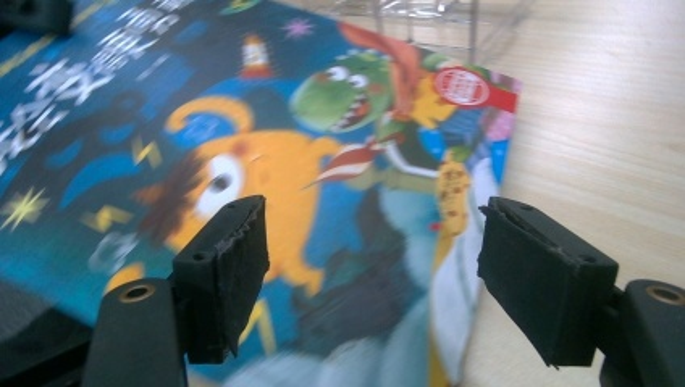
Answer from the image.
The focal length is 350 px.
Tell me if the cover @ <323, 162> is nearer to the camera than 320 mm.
yes
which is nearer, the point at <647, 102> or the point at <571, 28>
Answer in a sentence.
The point at <647, 102> is closer to the camera.
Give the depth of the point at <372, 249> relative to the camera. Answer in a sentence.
I'd estimate 164 mm.
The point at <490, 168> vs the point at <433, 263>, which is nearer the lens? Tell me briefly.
Should be the point at <433, 263>.
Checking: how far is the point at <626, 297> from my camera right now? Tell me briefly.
About 60 mm from the camera.
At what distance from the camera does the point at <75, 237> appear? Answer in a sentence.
That's 166 mm.
